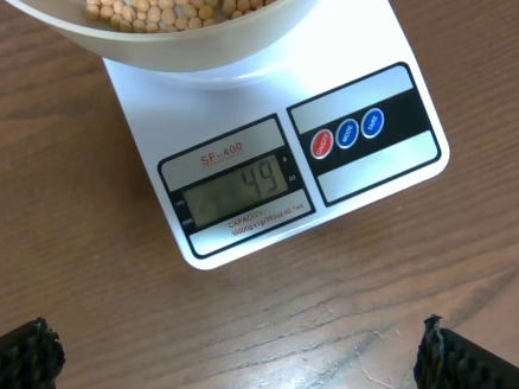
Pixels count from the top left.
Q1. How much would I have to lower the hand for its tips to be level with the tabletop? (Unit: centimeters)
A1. 11.8

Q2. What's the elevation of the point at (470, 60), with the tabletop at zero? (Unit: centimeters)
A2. 0.0

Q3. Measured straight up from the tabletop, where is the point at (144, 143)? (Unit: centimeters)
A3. 2.2

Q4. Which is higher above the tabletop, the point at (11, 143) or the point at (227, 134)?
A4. point at (227, 134)

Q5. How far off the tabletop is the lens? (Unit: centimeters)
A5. 21.5

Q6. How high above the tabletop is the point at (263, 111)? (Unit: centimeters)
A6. 2.2

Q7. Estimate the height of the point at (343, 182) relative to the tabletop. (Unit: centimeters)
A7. 1.6

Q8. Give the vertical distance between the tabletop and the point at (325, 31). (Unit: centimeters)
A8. 2.3

